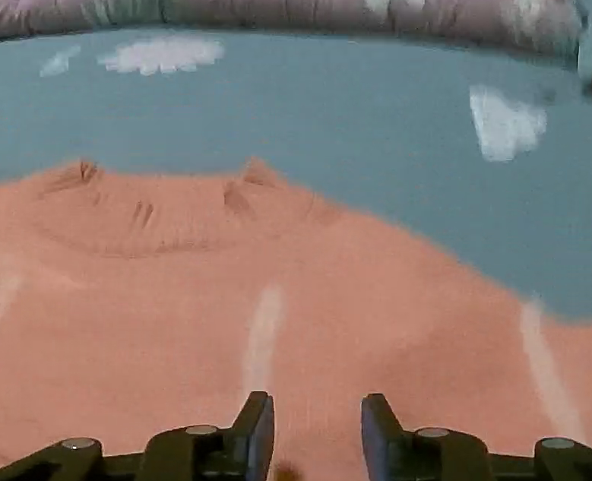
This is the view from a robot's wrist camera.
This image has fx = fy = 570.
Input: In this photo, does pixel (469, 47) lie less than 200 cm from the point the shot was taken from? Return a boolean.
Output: true
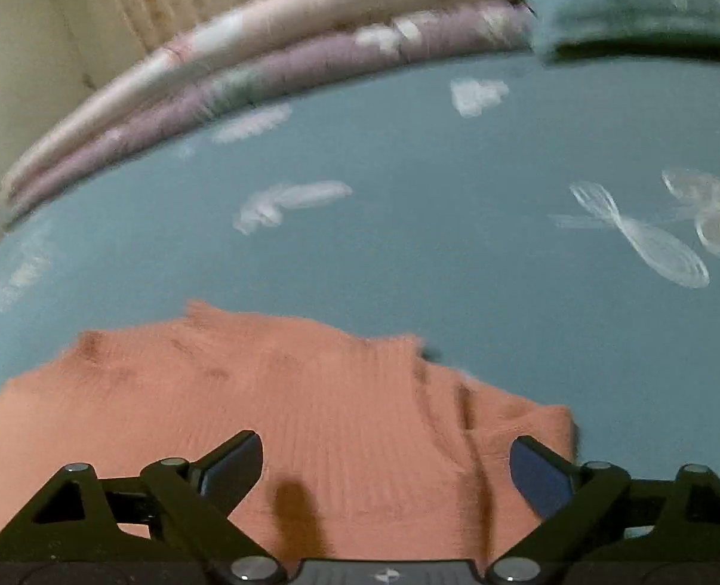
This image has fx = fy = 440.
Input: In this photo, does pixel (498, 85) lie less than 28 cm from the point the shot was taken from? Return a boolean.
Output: false
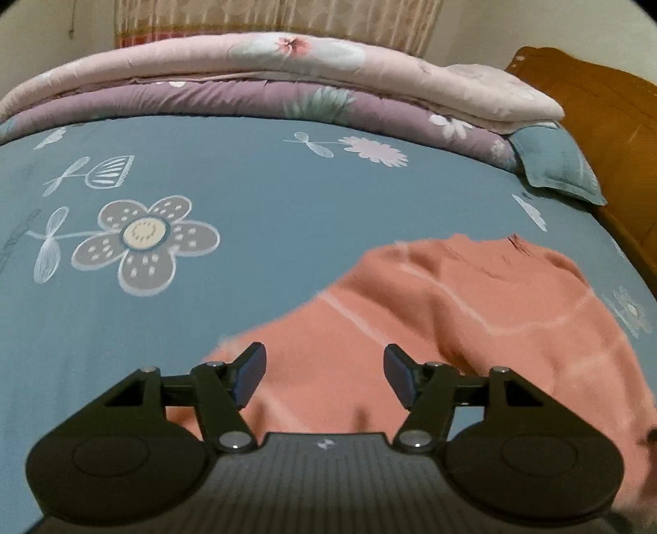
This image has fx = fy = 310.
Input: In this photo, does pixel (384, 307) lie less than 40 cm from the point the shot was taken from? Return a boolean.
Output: true
